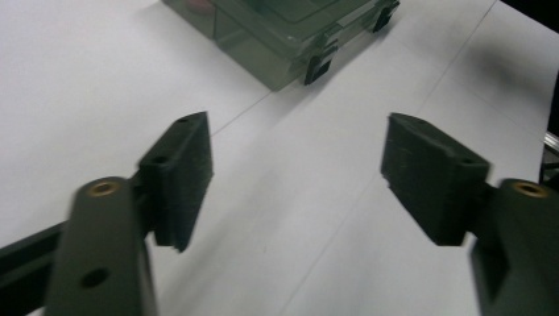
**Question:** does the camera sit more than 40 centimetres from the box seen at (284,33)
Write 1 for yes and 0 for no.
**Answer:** 0

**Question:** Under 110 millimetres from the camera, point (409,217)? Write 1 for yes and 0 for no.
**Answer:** 0

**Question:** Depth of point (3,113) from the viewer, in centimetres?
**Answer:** 15 centimetres

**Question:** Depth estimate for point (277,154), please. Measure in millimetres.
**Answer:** 178 millimetres

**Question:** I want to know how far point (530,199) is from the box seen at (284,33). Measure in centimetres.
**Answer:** 14 centimetres

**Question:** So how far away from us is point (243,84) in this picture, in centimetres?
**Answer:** 20 centimetres

